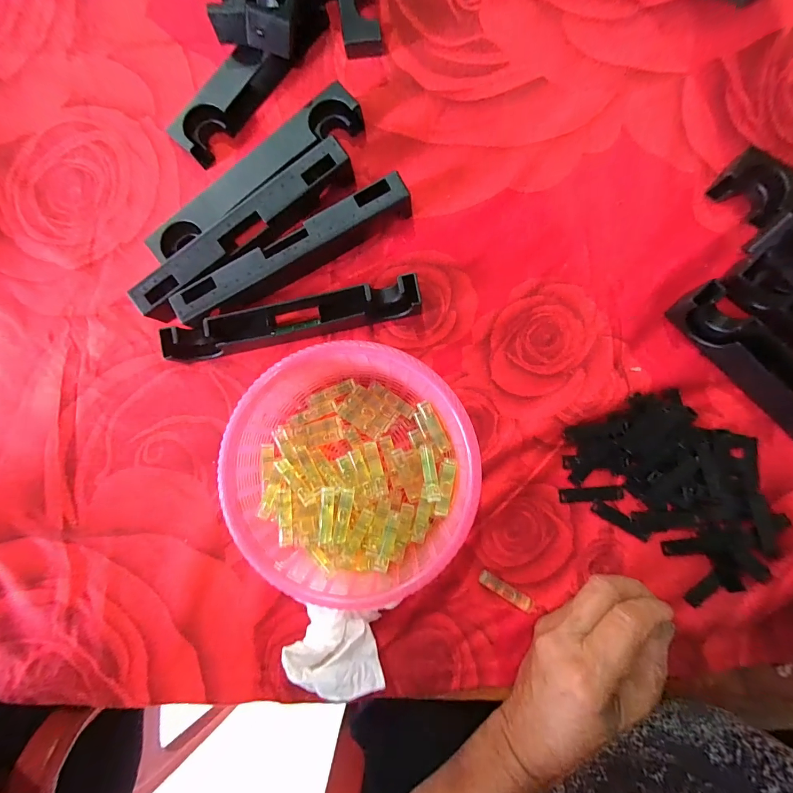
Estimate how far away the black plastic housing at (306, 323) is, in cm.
29.9
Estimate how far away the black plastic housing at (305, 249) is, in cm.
30.1
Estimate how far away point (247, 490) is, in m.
0.251
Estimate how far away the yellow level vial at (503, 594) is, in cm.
28.6
